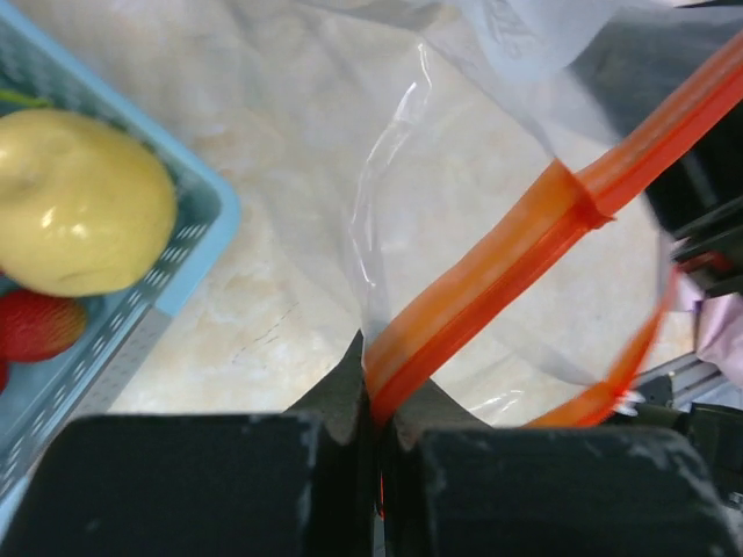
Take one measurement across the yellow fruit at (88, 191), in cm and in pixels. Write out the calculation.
Actual size ≈ 7.1 cm
Edge pixels: (88, 118), (88, 294)
Apparent size = 294 − 118 = 176 px
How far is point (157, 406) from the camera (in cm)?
27.5
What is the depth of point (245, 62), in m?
0.297
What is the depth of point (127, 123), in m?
0.194
